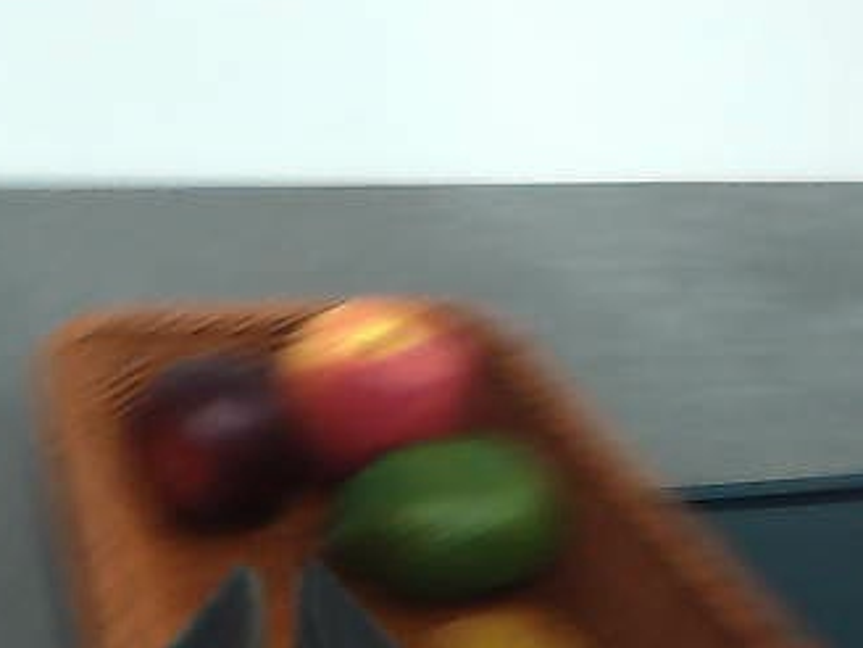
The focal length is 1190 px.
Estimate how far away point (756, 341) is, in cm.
66.2
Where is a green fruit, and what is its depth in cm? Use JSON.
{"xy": [456, 517], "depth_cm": 39.2}
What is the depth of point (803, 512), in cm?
51.1
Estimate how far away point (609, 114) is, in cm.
83.9
